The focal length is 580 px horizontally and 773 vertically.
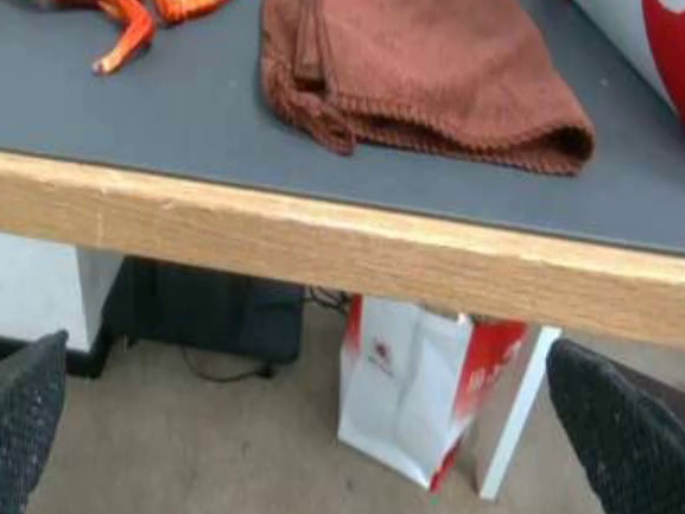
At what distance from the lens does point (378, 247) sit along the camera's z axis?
21.3 centimetres

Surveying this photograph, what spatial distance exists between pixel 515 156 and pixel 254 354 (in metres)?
0.927

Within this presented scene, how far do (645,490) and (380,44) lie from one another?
0.211 m

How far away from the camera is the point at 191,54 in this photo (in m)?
0.290

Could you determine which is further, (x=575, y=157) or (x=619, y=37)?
(x=619, y=37)

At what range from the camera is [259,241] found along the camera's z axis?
21.2cm

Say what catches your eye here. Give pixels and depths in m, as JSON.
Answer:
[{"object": "towel", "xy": [407, 51], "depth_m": 0.289}]

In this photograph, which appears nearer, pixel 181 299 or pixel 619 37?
pixel 619 37

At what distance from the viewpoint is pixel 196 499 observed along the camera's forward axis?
3.146 ft

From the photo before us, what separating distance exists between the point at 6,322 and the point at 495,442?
0.945 m

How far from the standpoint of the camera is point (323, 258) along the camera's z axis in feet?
0.704

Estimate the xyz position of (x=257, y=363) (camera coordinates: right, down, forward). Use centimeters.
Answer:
(-17.9, 16.6, 118.0)

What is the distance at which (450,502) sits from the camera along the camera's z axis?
1057 mm

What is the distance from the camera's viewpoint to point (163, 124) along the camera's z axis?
23.7cm

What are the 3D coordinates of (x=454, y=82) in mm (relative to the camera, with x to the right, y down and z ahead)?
(46, -55, 263)

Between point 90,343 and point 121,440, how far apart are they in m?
0.167

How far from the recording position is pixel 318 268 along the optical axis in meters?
0.216

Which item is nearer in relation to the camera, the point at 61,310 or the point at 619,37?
the point at 619,37
